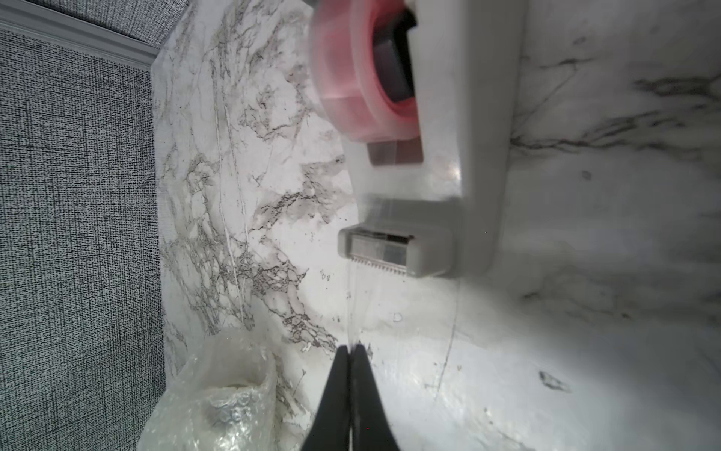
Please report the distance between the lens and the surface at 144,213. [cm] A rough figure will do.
55 cm.

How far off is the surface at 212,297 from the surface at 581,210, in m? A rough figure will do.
0.36 m.

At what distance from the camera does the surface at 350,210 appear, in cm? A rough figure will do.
15 cm.

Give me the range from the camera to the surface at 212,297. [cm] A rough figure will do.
32 cm.

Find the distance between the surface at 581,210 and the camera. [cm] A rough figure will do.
8 cm.

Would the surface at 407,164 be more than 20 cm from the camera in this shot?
No.

